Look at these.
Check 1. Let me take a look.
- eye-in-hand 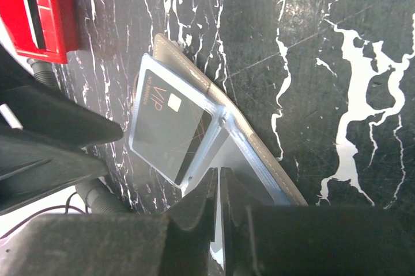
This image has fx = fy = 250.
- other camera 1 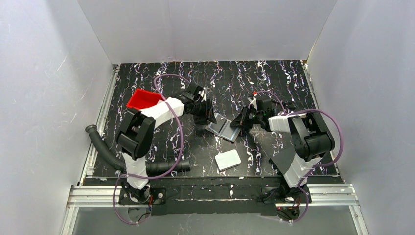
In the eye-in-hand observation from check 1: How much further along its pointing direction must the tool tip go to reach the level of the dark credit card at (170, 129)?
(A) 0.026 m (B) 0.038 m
B
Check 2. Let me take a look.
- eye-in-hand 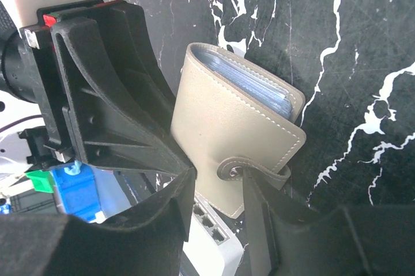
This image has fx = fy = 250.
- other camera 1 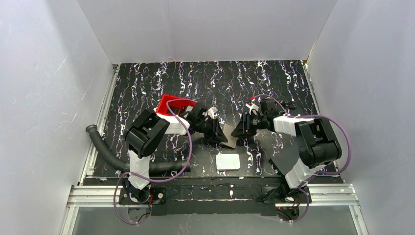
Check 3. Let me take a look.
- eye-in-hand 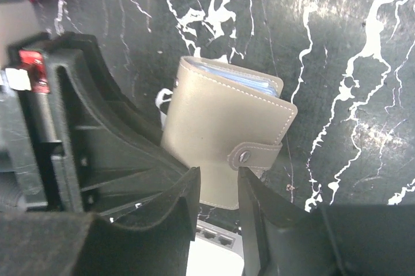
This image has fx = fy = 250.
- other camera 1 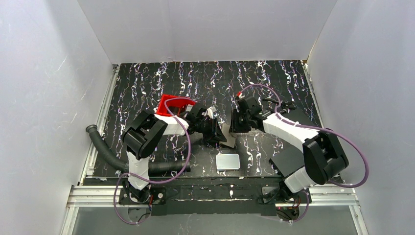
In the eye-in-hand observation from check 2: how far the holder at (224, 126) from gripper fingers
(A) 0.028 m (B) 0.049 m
A
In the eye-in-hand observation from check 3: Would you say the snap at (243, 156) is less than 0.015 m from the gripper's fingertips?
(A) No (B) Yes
A
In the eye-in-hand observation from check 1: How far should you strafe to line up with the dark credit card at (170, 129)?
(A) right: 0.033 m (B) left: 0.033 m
B
